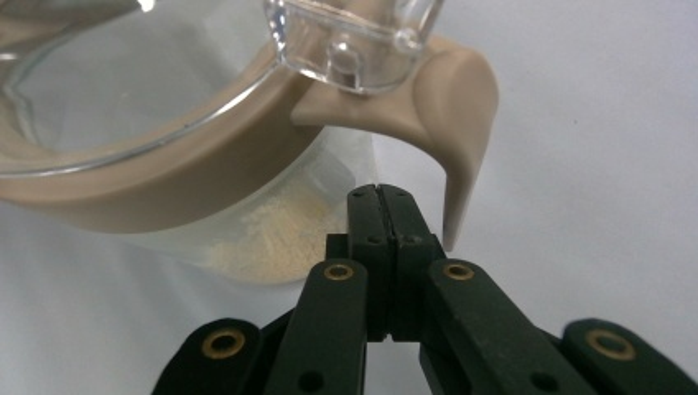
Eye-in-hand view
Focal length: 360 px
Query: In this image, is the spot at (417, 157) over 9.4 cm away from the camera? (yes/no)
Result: Yes.
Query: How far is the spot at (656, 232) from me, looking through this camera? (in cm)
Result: Around 11.9 cm.
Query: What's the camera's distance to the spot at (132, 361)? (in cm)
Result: Depth: 13.4 cm.
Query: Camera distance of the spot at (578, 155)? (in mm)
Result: Approximately 132 mm.
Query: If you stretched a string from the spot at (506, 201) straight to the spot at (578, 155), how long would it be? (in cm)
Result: About 3.3 cm apart.
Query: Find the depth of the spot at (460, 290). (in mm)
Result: It's roughly 64 mm from the lens.
